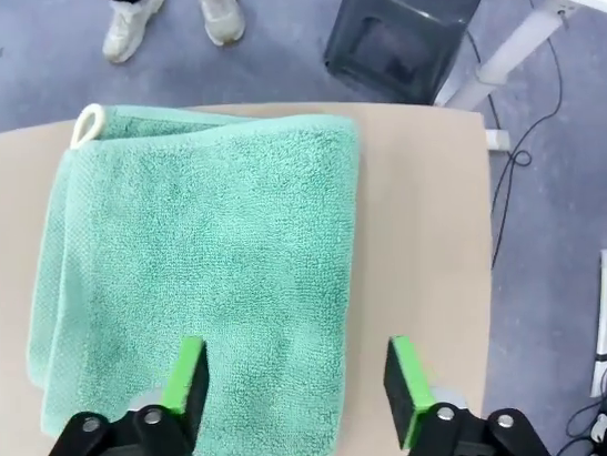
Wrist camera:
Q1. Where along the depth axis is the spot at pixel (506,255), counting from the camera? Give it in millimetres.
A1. 1088

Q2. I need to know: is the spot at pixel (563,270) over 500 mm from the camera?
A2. Yes

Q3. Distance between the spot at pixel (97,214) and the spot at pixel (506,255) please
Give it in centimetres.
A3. 114.8

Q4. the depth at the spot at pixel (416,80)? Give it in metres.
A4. 0.965

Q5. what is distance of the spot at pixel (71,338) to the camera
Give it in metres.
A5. 0.183

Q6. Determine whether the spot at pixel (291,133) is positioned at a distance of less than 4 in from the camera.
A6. No

